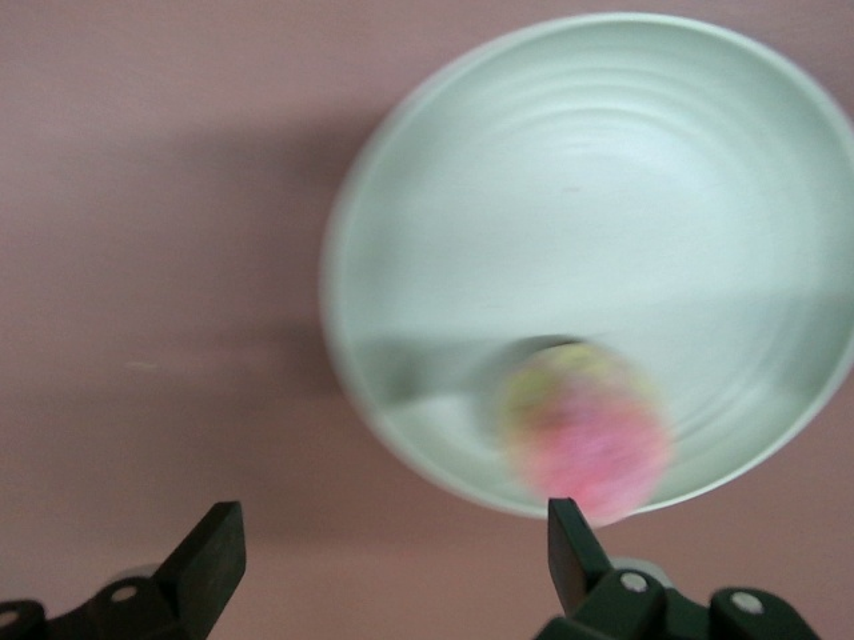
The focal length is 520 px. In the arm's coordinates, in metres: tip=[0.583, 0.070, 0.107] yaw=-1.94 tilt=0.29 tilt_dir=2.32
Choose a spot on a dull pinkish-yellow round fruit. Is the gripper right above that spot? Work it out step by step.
Dull pinkish-yellow round fruit: at (585, 434)
Going straight down, the gripper lands at: (433, 364)
Gap right in the picture ≈ 0.069 m
Gap up in the picture ≈ -0.009 m
Picture right, in the arm's axes = (cos(yaw), sin(yaw)) = (cos(-1.94), sin(-1.94)) = (-0.361, -0.933)
Picture up, in the arm's axes = (-sin(yaw), cos(yaw)) = (0.933, -0.361)
Move = gap right × picture right + gap up × picture up = 0.069 × (-0.361, -0.933) + (-0.009) × (0.933, -0.361) = (-0.033, -0.061) m
Goal = tip + move = (0.583, 0.070) + (-0.033, -0.061) = (0.550, 0.009) m
Distance to move = √((-0.033)² + (-0.061)²) = 0.069 m
Lined up (within 0.02 m)? 0.069 ≥ 0.02, so no
